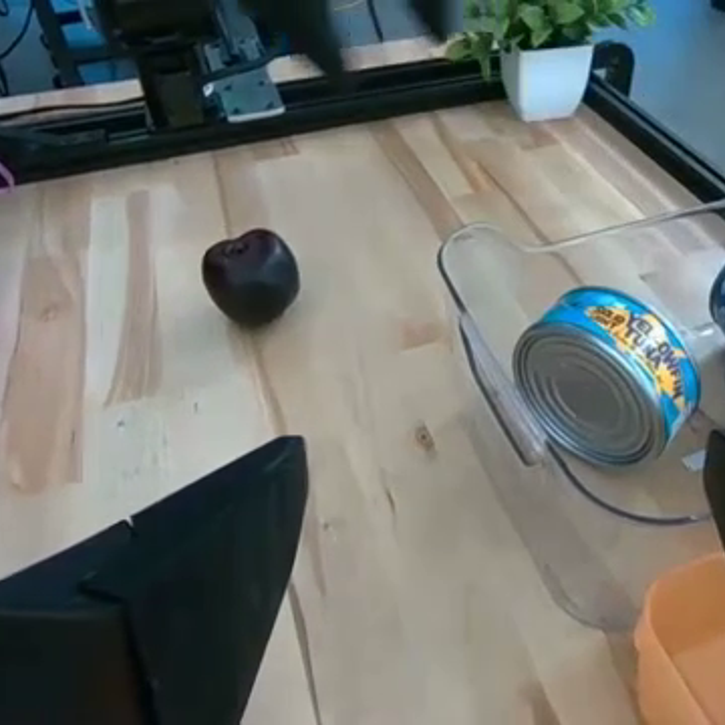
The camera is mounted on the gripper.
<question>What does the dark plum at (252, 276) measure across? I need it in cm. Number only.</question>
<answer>5.4</answer>
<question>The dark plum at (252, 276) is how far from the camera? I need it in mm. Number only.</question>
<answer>381</answer>
